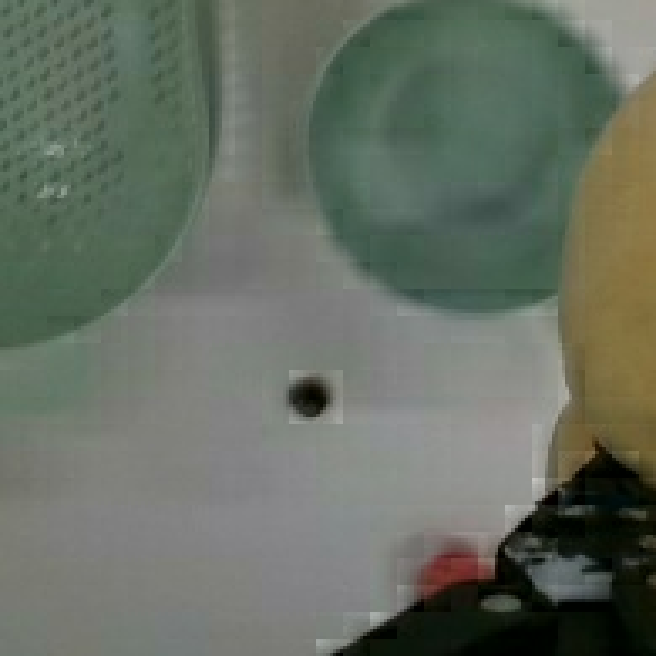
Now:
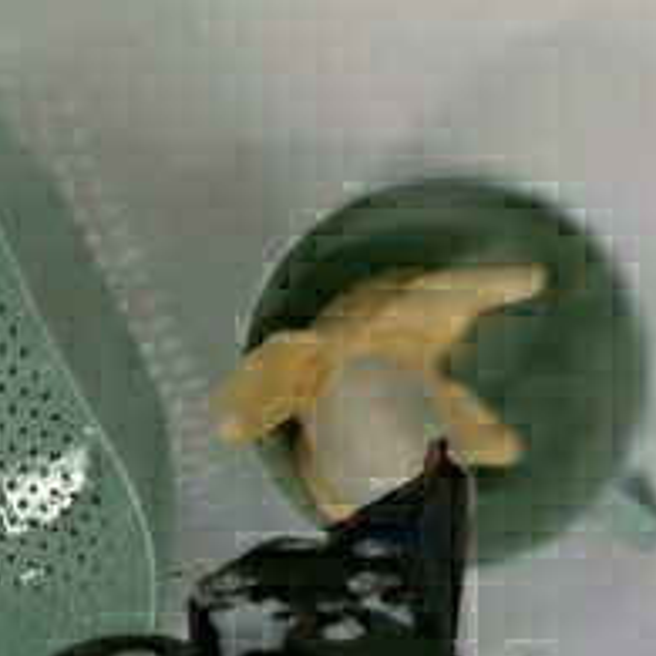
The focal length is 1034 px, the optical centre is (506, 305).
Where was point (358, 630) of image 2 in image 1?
on the gripper
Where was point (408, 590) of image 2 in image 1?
on the gripper
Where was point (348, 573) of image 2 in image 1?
on the gripper
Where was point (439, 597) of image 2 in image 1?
on the gripper
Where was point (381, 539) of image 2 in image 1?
on the gripper
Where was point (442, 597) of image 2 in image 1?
on the gripper
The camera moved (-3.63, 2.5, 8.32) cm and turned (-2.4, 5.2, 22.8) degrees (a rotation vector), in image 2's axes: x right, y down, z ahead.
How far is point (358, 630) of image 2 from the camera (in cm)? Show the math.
Match in image 1: it moves with the camera, so can't triangulate
Depth ≈ 10.0 cm
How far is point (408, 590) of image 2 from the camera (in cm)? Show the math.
Match in image 1: it moves with the camera, so can't triangulate
Depth ≈ 11.2 cm
